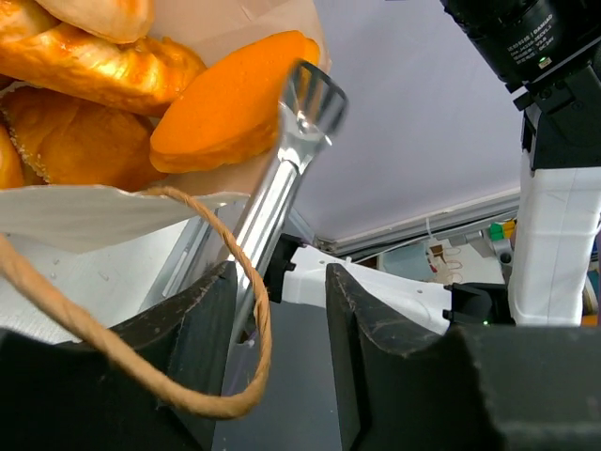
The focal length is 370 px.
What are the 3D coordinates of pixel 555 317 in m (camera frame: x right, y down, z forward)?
(0.253, 0.085, 0.352)

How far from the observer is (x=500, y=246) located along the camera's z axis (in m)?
0.800

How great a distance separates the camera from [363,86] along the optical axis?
0.585 m

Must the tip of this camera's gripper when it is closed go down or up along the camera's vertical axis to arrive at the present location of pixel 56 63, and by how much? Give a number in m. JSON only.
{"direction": "up", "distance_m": 0.103}

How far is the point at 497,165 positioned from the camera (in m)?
0.642

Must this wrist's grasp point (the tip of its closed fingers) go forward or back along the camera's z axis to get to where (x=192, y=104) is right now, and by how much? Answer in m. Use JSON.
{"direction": "forward", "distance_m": 0.097}

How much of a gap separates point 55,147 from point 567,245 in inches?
16.43

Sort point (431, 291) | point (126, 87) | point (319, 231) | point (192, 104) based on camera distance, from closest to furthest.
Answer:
1. point (126, 87)
2. point (192, 104)
3. point (431, 291)
4. point (319, 231)

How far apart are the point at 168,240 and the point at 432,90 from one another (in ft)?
1.490

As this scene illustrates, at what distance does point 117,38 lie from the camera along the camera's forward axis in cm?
20.7

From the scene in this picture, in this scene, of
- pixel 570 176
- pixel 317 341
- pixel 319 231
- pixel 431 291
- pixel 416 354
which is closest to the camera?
pixel 416 354

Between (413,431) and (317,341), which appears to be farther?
(317,341)

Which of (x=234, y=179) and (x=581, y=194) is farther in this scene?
(x=581, y=194)

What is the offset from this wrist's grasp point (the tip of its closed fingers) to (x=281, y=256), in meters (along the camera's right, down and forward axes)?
(-0.010, 0.016, 0.306)

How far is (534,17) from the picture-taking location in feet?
0.782

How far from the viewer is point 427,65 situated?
542 millimetres

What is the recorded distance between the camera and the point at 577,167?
278 millimetres

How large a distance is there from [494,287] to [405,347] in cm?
41.8

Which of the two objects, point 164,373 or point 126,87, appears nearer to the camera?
point 164,373

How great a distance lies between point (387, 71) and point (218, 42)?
0.361m

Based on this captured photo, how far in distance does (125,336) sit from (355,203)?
0.714 m

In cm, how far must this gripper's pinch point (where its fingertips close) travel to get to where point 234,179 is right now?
12.4

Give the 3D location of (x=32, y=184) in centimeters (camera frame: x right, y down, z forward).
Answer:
(-19.6, -3.3, 27.3)

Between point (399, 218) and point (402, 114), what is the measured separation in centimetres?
24.0

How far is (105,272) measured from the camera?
417 mm

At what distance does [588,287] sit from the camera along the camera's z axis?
220.4cm

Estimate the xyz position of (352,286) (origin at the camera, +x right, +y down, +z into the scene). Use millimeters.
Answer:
(18, 18, 114)
